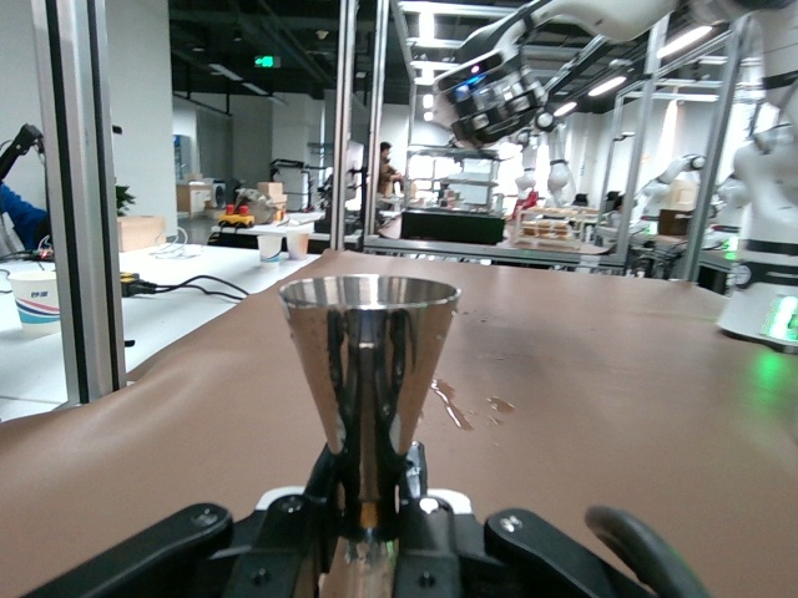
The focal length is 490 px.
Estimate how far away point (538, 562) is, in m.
0.10
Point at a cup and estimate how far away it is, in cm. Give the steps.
Pixel: (34, 287)
Opposite edges: (31, 272), (38, 335)
Apparent size = sqrt((38 - 31)^2 + (335 - 272)^2) = 63 px
Actual size ≈ 9.4 cm
Depth = focal length * actual size / apparent size = 490 * 9.4 / 63 = 73.1 cm
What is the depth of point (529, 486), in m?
0.41
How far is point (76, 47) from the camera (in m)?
0.40
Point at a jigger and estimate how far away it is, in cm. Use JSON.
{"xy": [369, 333], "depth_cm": 10.3}
